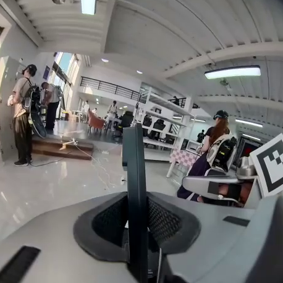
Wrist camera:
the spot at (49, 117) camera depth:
2.1 m
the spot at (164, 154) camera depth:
3.3 m
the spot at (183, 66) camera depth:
1.9 m
